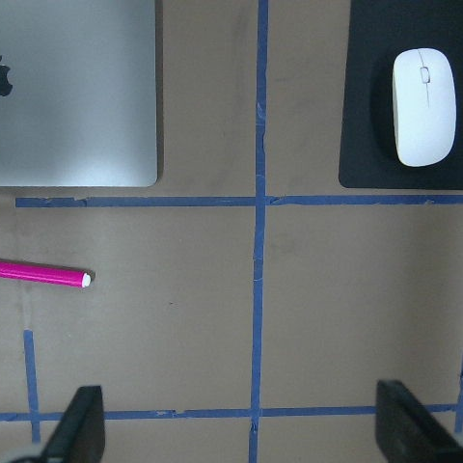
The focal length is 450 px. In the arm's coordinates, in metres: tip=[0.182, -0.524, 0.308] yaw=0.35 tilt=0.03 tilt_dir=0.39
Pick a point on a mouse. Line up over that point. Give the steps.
Mouse: pixel (423, 81)
Going straight down, the gripper lands at: (206, 253)
Gap right in the picture ≈ 0.210 m
Gap up in the picture ≈ 0.166 m
Picture right, in the arm's axes = (cos(yaw), sin(yaw)) = (cos(0.35), sin(0.35)) = (0.939, 0.343)
Picture up, in the arm's axes = (-sin(yaw), cos(yaw)) = (-0.343, 0.939)
Move = gap right * picture right + gap up * picture up = 0.210 * (0.939, 0.343) + 0.166 * (-0.343, 0.939) = (0.140, 0.228) m
New position = tip + move = (0.182, -0.524) + (0.140, 0.228) = (0.322, -0.296) m
Length of the move = sqrt(0.140^2 + 0.228^2) = 0.268 m
Lined up already (within 0.02 m)? 0.268 >= 0.02, so no
